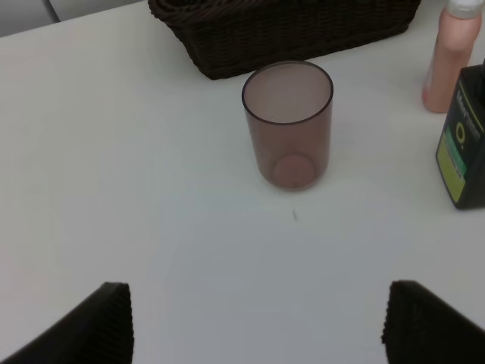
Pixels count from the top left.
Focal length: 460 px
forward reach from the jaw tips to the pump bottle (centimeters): 20.8
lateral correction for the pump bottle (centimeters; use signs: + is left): -15.0
